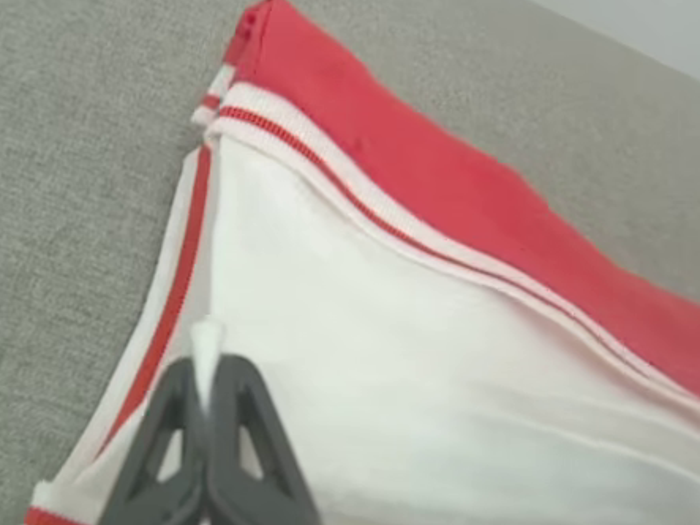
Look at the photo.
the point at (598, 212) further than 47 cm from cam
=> nope
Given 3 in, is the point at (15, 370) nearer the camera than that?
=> nope
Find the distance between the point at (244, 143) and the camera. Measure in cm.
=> 20.0 cm
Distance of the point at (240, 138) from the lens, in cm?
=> 20.0 cm
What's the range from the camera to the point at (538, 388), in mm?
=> 191 mm
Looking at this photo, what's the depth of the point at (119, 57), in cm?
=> 21.7 cm
